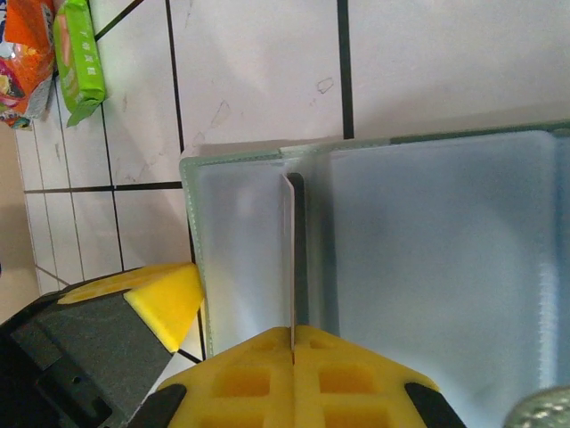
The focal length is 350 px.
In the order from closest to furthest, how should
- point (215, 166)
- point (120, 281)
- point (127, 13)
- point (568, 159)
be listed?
point (568, 159)
point (215, 166)
point (120, 281)
point (127, 13)

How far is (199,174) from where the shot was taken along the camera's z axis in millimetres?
157

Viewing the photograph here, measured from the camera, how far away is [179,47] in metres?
0.168

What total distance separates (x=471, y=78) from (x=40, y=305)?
0.188 metres

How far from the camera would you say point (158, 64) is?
184mm

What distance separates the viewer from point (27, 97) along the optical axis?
0.283 meters

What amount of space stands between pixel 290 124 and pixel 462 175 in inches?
2.53

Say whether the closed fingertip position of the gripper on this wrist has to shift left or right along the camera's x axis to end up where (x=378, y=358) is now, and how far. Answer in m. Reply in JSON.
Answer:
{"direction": "right", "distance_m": 0.017}

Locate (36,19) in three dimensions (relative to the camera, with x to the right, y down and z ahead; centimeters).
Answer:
(-17.4, -13.9, 24.5)

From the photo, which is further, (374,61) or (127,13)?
(127,13)

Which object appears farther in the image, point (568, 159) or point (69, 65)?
point (69, 65)

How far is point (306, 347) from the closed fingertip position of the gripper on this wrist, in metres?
0.017

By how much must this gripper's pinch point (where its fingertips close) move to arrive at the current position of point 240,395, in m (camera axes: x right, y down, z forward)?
(-0.011, 0.002, -0.022)

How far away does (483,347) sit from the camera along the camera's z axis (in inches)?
3.30

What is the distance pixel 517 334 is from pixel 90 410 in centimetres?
16.3

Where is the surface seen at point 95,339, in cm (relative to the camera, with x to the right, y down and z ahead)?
(-7.8, 5.0, 14.4)

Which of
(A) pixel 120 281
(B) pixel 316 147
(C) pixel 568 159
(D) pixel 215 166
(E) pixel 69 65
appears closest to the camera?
(C) pixel 568 159

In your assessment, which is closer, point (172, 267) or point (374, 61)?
point (374, 61)

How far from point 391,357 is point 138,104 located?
0.189 metres

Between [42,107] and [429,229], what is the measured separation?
13.95 inches

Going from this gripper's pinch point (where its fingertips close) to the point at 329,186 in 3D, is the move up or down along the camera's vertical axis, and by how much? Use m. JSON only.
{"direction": "up", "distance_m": 0.044}

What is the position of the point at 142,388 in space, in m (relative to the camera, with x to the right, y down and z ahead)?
(-0.062, 0.074, 0.152)

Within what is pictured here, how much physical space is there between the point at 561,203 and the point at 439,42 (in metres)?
0.048

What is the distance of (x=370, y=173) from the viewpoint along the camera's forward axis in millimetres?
98

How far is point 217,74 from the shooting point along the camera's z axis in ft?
0.495

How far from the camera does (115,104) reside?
22.6cm

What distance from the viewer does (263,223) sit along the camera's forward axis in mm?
131
